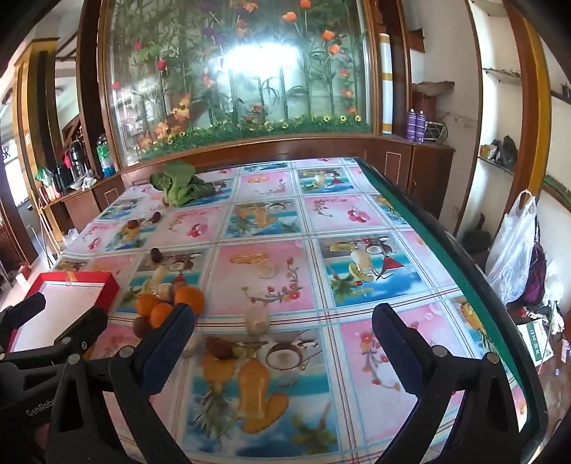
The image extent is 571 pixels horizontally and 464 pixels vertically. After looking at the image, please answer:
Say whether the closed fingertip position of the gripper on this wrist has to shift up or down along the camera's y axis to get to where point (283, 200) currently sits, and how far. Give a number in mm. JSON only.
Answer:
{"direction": "up", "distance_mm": 120}

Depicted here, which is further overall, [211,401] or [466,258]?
[466,258]

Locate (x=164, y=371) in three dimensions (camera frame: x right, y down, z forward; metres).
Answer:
(-0.047, 0.052, 0.067)

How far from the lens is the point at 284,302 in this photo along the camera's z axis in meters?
0.238

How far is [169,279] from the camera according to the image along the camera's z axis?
27.6cm

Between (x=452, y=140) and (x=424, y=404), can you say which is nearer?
(x=424, y=404)

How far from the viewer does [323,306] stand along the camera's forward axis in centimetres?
22.9

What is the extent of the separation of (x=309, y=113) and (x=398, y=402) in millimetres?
1437

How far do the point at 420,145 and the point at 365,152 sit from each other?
37.5 cm

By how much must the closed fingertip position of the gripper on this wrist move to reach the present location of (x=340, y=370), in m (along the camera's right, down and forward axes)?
(0.049, 0.078, 0.037)

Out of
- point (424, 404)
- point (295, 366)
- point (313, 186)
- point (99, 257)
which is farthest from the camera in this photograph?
point (313, 186)

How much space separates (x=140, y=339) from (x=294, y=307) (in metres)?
0.184

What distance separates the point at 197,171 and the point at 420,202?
1.512m

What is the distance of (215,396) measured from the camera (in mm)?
151

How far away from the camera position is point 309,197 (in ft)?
1.488

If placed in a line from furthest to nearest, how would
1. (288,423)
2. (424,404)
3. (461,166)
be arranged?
(461,166) > (288,423) > (424,404)

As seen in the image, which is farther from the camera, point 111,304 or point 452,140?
point 452,140

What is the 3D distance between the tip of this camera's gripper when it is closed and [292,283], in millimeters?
132

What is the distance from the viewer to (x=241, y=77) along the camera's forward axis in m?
1.038

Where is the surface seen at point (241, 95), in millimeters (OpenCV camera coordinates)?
(-252, -885, 1109)

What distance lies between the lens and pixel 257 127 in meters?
1.219

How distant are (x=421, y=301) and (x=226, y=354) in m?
0.219

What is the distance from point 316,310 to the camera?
0.740 ft

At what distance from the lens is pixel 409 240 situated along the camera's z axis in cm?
30.8

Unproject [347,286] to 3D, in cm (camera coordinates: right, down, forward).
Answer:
(7.6, 5.3, 24.8)

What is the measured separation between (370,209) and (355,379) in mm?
317

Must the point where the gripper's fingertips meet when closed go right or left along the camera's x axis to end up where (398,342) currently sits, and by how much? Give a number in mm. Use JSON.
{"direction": "right", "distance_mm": 45}
